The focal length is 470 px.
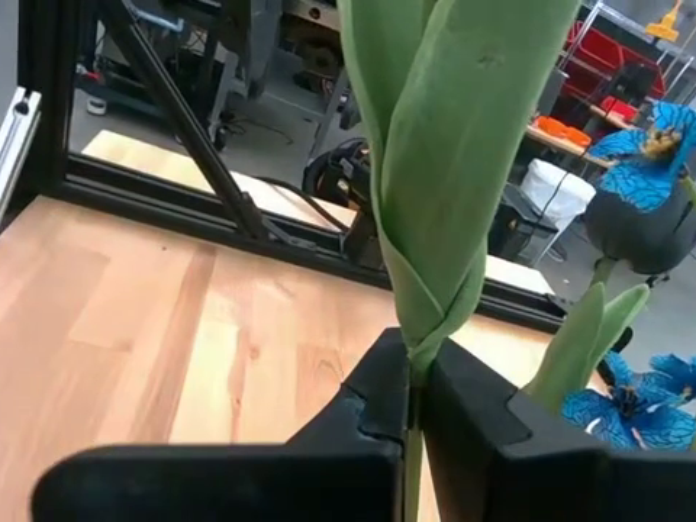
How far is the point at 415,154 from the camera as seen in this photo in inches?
3.02

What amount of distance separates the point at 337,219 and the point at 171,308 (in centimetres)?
29.8

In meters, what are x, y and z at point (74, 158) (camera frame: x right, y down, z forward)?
(-0.302, -0.113, 0.529)

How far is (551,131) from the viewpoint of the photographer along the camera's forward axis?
3154 millimetres

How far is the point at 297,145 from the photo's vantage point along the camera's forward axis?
10.482 feet

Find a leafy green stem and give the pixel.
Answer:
(442, 160)

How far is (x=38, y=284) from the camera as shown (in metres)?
0.404

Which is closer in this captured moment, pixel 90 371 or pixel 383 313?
pixel 90 371

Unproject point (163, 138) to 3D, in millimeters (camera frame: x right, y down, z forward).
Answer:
(-972, -647, 2507)

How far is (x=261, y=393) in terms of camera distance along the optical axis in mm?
401

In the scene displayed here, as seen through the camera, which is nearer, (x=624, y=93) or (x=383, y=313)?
(x=383, y=313)

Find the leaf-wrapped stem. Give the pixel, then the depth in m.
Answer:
[428, 311], 0.086 m

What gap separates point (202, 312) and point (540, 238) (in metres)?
2.185

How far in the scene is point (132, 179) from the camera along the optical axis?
1.782 ft

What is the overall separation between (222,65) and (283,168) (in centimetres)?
63.9

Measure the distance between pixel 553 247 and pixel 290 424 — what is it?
3626mm

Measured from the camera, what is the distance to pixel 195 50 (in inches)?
98.88

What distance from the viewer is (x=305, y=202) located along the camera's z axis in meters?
0.690

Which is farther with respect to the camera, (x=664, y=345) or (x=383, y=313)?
(x=664, y=345)
